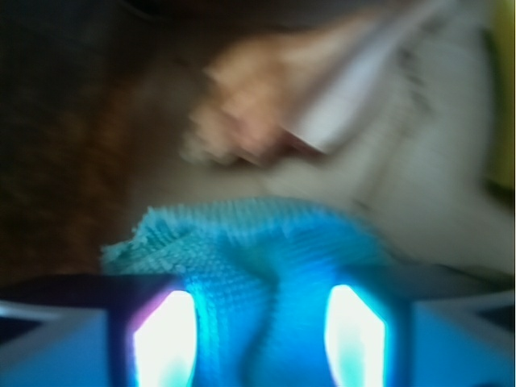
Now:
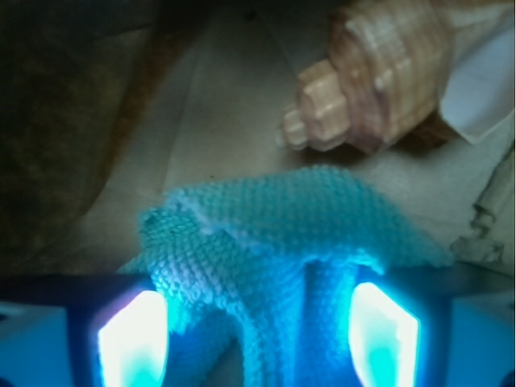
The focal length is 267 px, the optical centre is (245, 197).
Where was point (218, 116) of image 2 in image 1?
[162, 140]
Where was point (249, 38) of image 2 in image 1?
[180, 78]
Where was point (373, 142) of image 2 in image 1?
[250, 156]
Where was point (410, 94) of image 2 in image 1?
[265, 122]
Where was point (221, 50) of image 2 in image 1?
[160, 89]
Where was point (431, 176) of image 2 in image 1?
[319, 175]
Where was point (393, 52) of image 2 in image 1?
[247, 94]
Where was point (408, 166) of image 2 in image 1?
[301, 169]
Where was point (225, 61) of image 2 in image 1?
[164, 97]
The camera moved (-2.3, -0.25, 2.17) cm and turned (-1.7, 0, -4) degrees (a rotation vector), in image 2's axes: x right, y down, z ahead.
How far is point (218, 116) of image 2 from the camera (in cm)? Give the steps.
In image 1: (162, 140)
Lens distortion: small
Corrected for the turn = (162, 140) rotated by (1.7, 0, 4) degrees = (166, 126)
Parallax in x = 166 − 218 = -52 px
Pixels from centre = 166 − 245 = -79 px
Depth = (focal length × move right − pixels from centre × move ahead) / parallax = (267 × (-2.3) − (-79) × 2.17) / (-52) = (-614.1 − (-171.43)) / (-52) = -442.67 / (-52) = 8.5 cm
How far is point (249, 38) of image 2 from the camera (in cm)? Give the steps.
In image 1: (180, 78)
Lens distortion: small
Corrected for the turn = (180, 78) rotated by (1.7, 0, 4) degrees = (188, 64)
Parallax in x = 188 − 249 = -61 px
Pixels from centre = 188 − 245 = -57 px
Depth = (focal length × move right − pixels from centre × move ahead) / parallax = (267 × (-2.3) − (-57) × 2.17) / (-61) = (-614.1 − (-123.69)) / (-61) = -490.41 / (-61) = 8.0 cm
